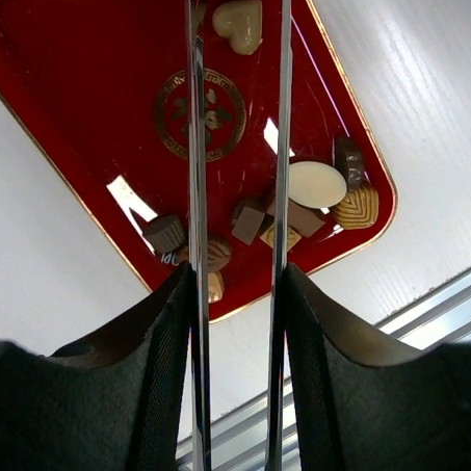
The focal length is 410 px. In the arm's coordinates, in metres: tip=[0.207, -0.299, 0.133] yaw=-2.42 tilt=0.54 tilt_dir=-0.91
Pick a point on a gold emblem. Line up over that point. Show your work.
Gold emblem: at (226, 118)
Going straight down, the gripper lands at: (231, 190)
Offset right in the image: about -0.003 m
Offset up in the image: about 0.045 m
Image right, in the arm's axes = (cos(yaw), sin(yaw)) = (cos(-2.42), sin(-2.42)) = (-0.751, -0.661)
Image up, in the arm's axes = (-sin(yaw), cos(yaw)) = (0.661, -0.751)
Move = offset right * image right + offset up * image up = -0.003 * (-0.751, -0.661) + 0.045 * (0.661, -0.751) = (0.032, -0.032) m
Goal = tip + move = (0.207, -0.299) + (0.032, -0.032) = (0.239, -0.331) m
Length of the move = sqrt(0.032^2 + (-0.032)^2) = 0.045 m
Lined up already (within 0.02 m)? 0.045 >= 0.02, so no
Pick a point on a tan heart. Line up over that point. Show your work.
Tan heart: at (357, 210)
Going straight down, the gripper lands at: (231, 190)
Offset right in the image: about 0.076 m
Offset up in the image: about -0.009 m
Image right, in the arm's axes = (cos(yaw), sin(yaw)) = (cos(-2.42), sin(-2.42)) = (-0.751, -0.661)
Image up, in the arm's axes = (-sin(yaw), cos(yaw)) = (0.661, -0.751)
Move = offset right * image right + offset up * image up = 0.076 * (-0.751, -0.661) + (-0.009) * (0.661, -0.751) = (-0.063, -0.043) m
Goal = tip + move = (0.207, -0.299) + (-0.063, -0.043) = (0.144, -0.342) m
Length of the move = sqrt((-0.063)^2 + (-0.043)^2) = 0.076 m
Lined up already (within 0.02 m)? 0.076 >= 0.02, so no
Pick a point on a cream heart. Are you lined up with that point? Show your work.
Cream heart: at (237, 19)
Going straight down, the gripper lands at: (231, 190)
Offset right in the image: about 0.003 m
Offset up in the image: about 0.097 m
Image right, in the arm's axes = (cos(yaw), sin(yaw)) = (cos(-2.42), sin(-2.42)) = (-0.751, -0.661)
Image up, in the arm's axes = (-sin(yaw), cos(yaw)) = (0.661, -0.751)
Move = offset right * image right + offset up * image up = 0.003 * (-0.751, -0.661) + 0.097 * (0.661, -0.751) = (0.062, -0.075) m
Goal = tip + move = (0.207, -0.299) + (0.062, -0.075) = (0.269, -0.374) m
Length of the move = sqrt(0.062^2 + (-0.075)^2) = 0.097 m
Lined up (within 0.02 m)? 0.097 >= 0.02, so no
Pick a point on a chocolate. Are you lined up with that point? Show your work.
Chocolate: at (347, 154)
Going straight down, the gripper lands at: (231, 190)
Offset right in the image: about 0.067 m
Offset up in the image: about 0.026 m
Image right, in the arm's axes = (cos(yaw), sin(yaw)) = (cos(-2.42), sin(-2.42)) = (-0.751, -0.661)
Image up, in the arm's axes = (-sin(yaw), cos(yaw)) = (0.661, -0.751)
Move = offset right * image right + offset up * image up = 0.067 * (-0.751, -0.661) + 0.026 * (0.661, -0.751) = (-0.033, -0.064) m
Goal = tip + move = (0.207, -0.299) + (-0.033, -0.064) = (0.174, -0.363) m
Length of the move = sqrt((-0.033)^2 + (-0.064)^2) = 0.072 m
Lined up (within 0.02 m)? 0.072 >= 0.02, so no
